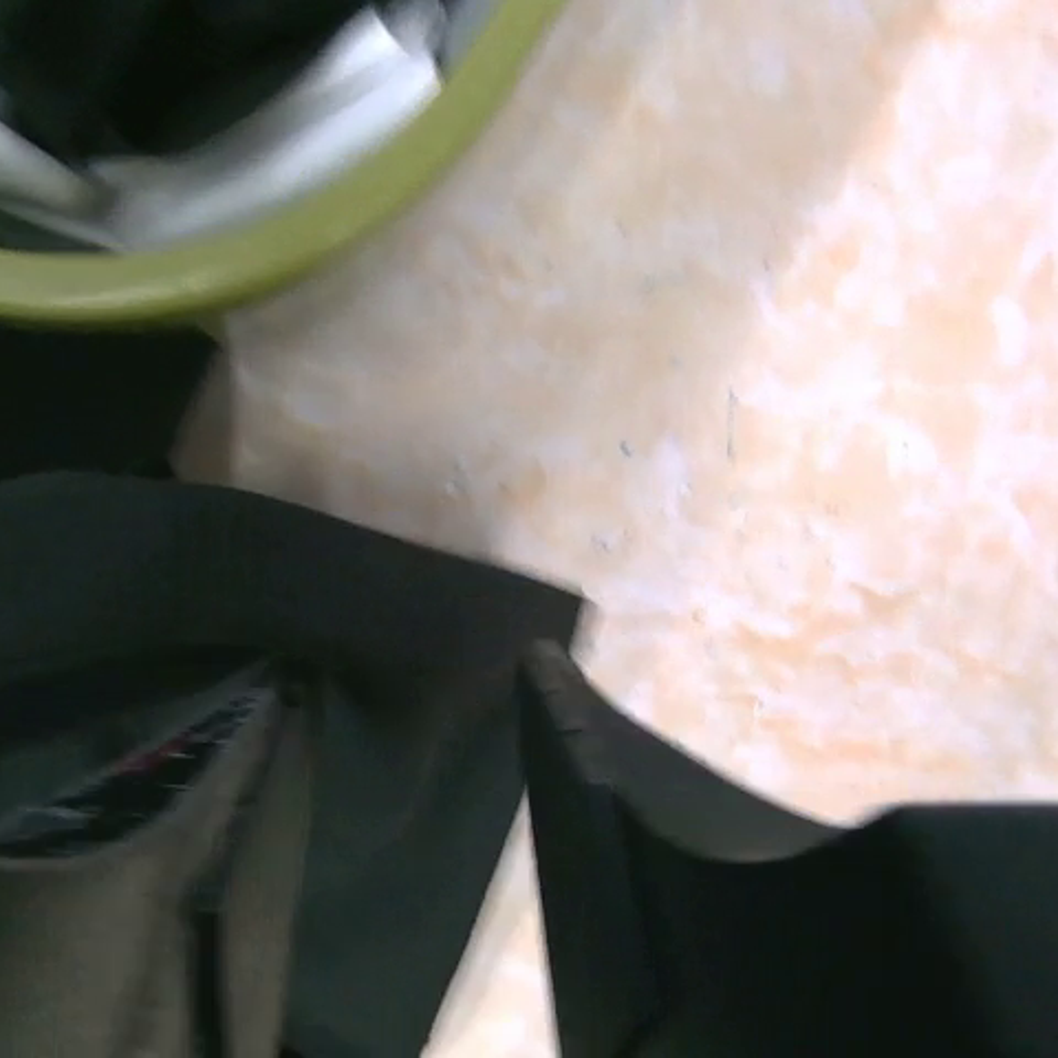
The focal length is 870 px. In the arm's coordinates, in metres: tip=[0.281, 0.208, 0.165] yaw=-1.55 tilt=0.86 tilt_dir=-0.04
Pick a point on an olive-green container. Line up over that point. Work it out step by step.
Olive-green container: pixel (203, 276)
Where the gripper would land: (397, 600)
Gap right in the image ≈ -0.033 m
Gap up in the image ≈ 0.059 m
Image right, in the arm's axes = (cos(yaw), sin(yaw)) = (cos(-1.55), sin(-1.55)) = (0.021, -1.000)
Image up, in the arm's axes = (-sin(yaw), cos(yaw)) = (1.000, 0.021)
Move = gap right × image right + gap up × image up = -0.033 × (0.021, -1.000) + 0.059 × (1.000, 0.021) = (0.058, 0.034) m
New position = tip + move = (0.281, 0.208) + (0.058, 0.034) = (0.339, 0.242) m
Distance to move = √(0.058² + 0.034²) = 0.067 m
Lined up before moving (within 0.02 m)? 0.067 ≥ 0.02, so no
